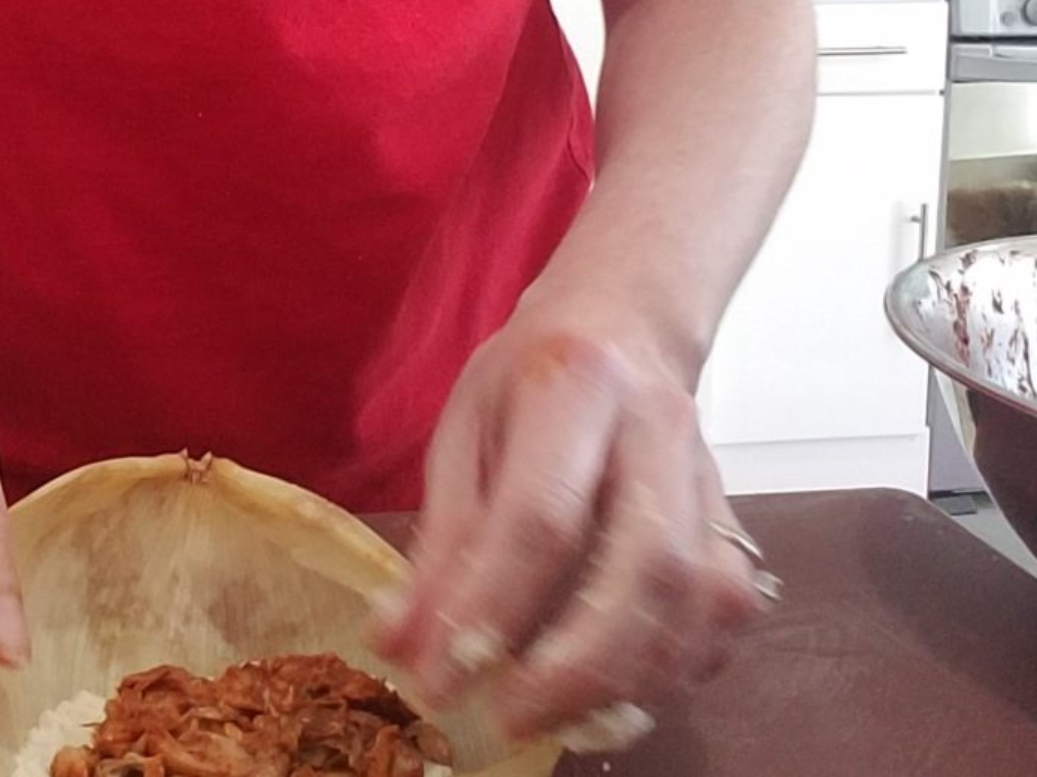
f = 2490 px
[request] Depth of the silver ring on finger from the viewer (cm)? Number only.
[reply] 50.9
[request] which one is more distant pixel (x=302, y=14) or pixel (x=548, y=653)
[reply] pixel (x=302, y=14)
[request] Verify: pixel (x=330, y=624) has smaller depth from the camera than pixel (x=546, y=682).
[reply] No.
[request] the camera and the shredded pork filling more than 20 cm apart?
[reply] Yes.
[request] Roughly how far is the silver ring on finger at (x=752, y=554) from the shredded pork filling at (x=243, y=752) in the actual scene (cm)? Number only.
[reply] 11.5
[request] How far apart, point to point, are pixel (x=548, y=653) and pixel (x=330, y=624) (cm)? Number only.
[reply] 11.4
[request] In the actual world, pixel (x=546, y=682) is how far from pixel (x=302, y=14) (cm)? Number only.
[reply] 19.9
